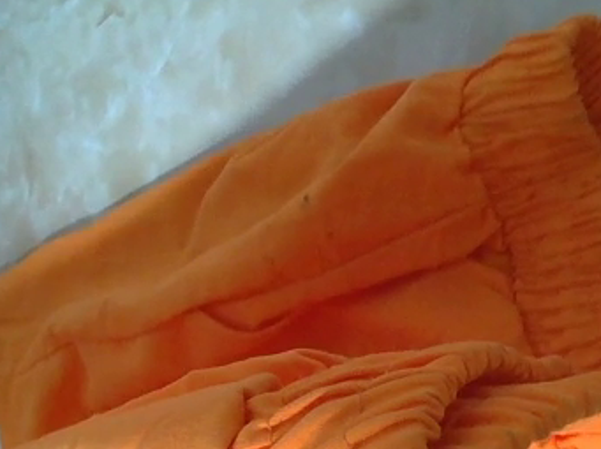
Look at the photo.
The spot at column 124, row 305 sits 34.7 cm from the camera.
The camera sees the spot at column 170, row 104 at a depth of 39.2 cm.
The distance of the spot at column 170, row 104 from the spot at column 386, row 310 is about 19.6 cm.
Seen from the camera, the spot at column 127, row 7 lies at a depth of 41.7 cm.
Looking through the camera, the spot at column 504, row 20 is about 25.5 cm away.
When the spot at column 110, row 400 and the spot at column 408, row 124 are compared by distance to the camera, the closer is the spot at column 408, row 124.
